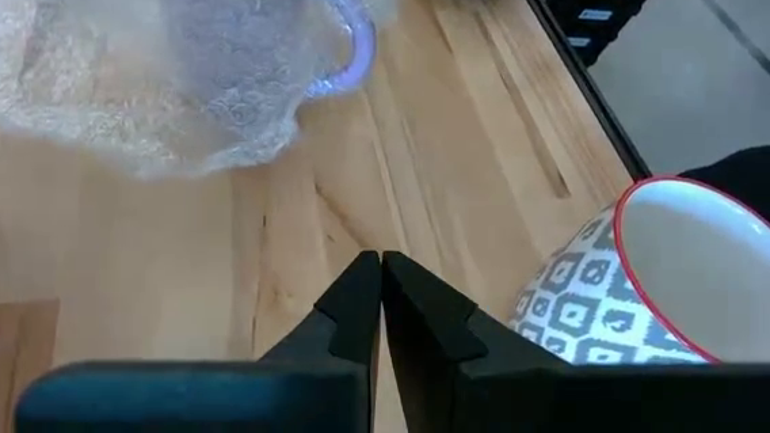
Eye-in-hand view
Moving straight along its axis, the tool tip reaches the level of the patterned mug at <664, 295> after 8.0 centimetres.
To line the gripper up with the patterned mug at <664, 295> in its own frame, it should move 14.2 centimetres to the right and 6.0 centimetres down.
